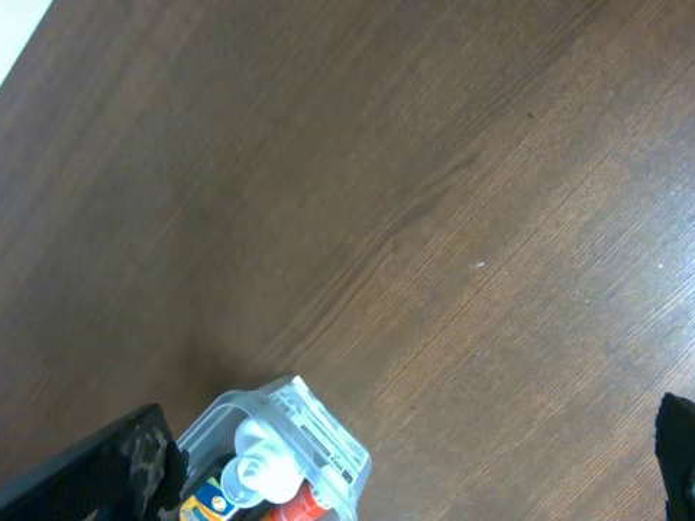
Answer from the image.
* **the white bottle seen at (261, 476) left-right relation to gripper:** left
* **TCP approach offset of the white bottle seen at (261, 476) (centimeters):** 17.8
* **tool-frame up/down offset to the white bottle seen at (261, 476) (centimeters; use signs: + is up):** -22.3
